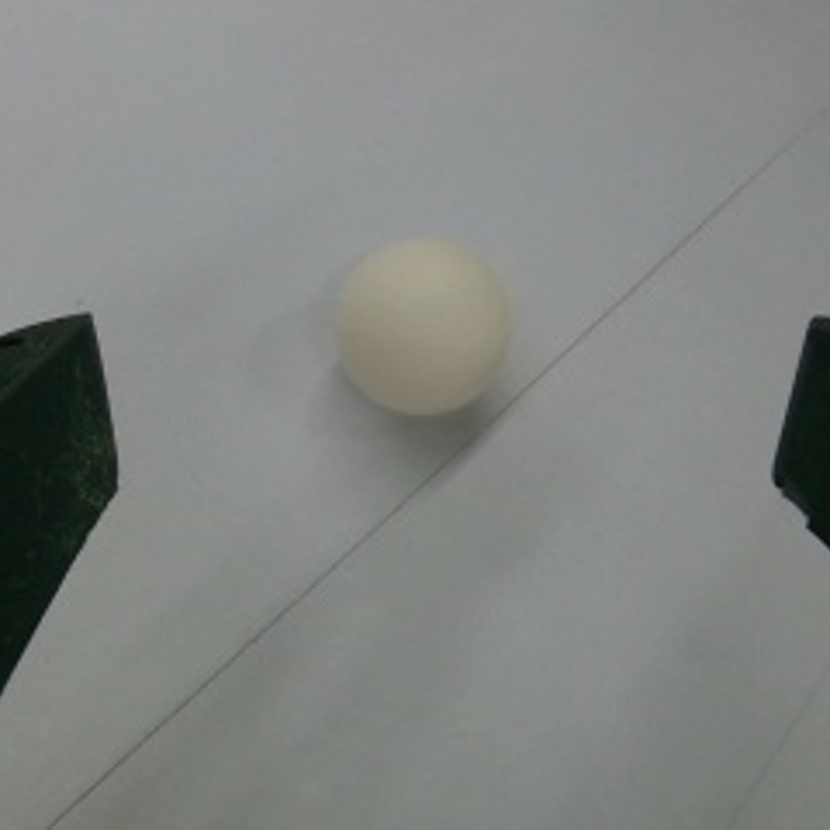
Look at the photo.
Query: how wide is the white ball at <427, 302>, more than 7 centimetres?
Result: No
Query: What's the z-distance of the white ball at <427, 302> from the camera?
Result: The z-distance from the camera to the white ball at <427, 302> is 15.5 centimetres.
